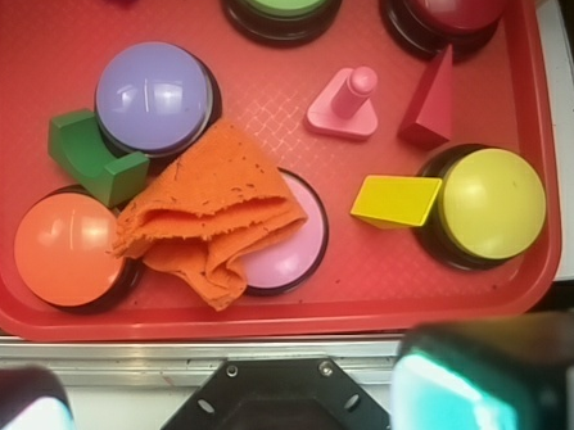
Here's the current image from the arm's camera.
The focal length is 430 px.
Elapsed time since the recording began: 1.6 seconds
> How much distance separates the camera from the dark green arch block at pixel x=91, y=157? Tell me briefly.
Estimated at 10.5 inches.
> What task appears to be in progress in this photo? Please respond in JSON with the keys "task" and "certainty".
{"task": "handling or sorting objects in a tray with a gripper", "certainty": "low"}
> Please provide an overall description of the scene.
A red tray holds several round, domed buttons in various colours, along with a few small shaped pieces. A crumpled orange cloth lies among them, partly covering a pink button. Dark parts of what appears to be a gripper are visible along the bottom edge of the image.
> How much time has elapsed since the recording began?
1.6 seconds
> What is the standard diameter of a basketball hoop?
A standard basketball hoop has an inside diameter of about 46 centimetres (18 inches).
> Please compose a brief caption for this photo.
Colourful domed buttons, small shaped blocks and an orange cloth rest in a red tray.
